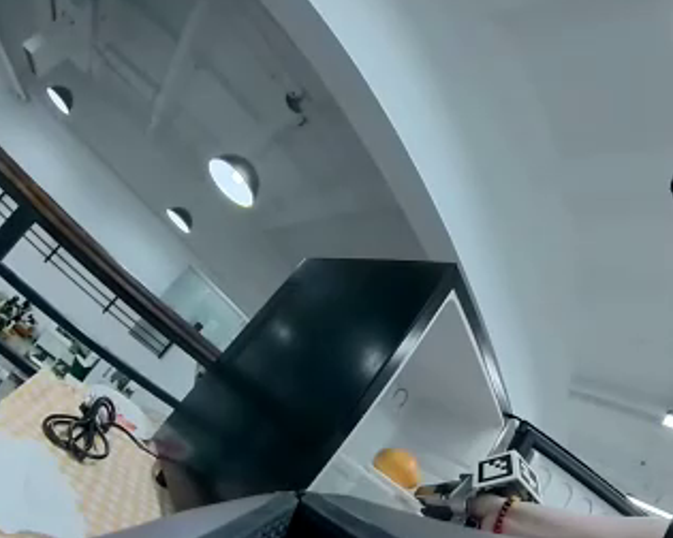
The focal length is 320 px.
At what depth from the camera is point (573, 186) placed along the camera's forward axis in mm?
2440

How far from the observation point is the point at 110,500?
0.261m

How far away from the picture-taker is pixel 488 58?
188.3 centimetres

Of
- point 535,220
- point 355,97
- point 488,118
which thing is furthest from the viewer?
point 535,220

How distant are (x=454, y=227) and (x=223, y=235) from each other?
4.068 m

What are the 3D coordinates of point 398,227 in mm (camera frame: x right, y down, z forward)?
(656, -447, 3483)

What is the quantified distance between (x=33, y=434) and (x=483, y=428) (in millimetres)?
749

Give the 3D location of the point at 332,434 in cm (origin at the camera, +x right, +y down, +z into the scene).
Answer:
(-0.1, 16.9, 30.4)

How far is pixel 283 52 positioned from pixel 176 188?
2887mm

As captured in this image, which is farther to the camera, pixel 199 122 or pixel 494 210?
pixel 199 122

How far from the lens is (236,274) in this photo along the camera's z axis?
17.096ft

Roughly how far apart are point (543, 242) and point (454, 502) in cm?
270.1

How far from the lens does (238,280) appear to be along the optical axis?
206.39 inches

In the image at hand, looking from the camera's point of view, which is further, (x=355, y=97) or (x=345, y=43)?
(x=355, y=97)

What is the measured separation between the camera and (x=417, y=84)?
1.525 meters

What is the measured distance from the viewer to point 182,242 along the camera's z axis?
4.954 m

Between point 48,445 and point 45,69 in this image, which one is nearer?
point 48,445

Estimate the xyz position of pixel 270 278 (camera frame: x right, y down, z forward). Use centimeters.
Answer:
(-104.9, 13.9, 509.4)

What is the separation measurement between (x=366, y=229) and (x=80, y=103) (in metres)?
4.458

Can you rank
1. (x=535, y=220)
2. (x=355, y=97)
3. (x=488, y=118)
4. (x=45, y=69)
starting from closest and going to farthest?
(x=355, y=97) < (x=488, y=118) < (x=535, y=220) < (x=45, y=69)

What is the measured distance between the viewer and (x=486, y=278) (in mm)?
1994

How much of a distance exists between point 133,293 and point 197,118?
3592 mm

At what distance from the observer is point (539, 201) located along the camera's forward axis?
241.7cm
